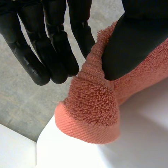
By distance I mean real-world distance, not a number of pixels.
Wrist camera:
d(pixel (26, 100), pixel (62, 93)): 15.4 cm
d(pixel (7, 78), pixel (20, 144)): 25.8 cm
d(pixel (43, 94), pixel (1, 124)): 20.3 cm
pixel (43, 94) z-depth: 57.5 cm
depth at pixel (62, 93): 60.3 cm
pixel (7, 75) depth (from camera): 51.2 cm
